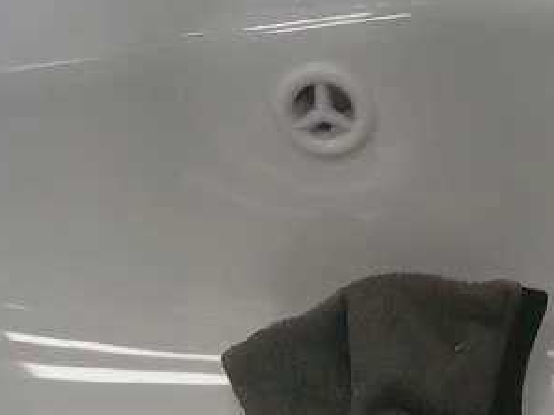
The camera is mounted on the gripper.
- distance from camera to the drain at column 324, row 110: 21.3 cm
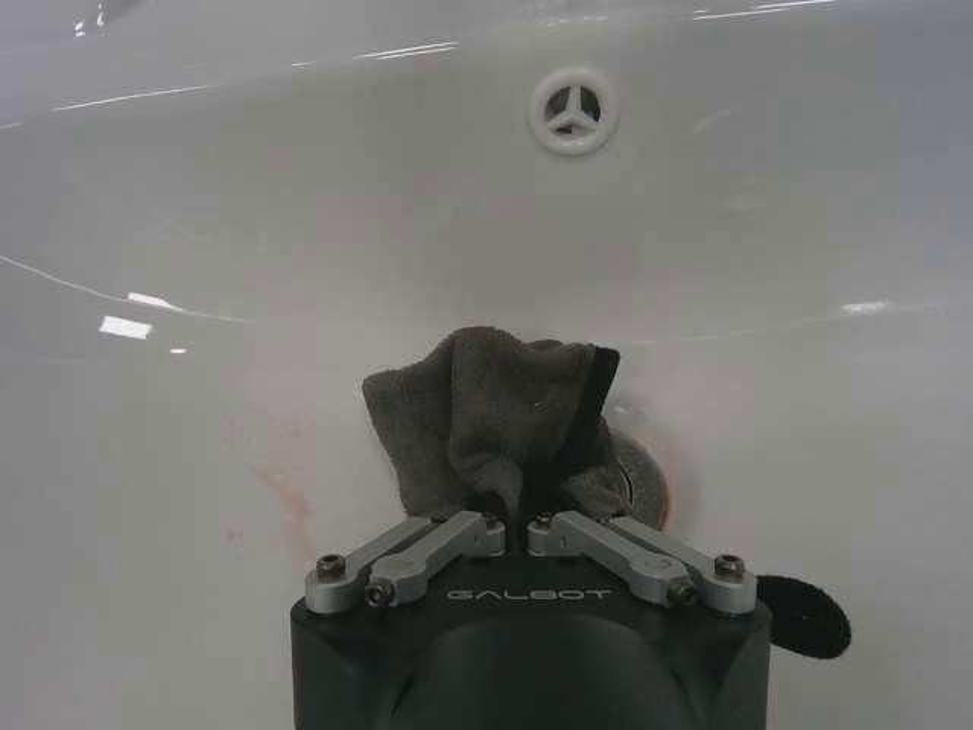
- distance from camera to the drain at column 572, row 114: 19.1 cm
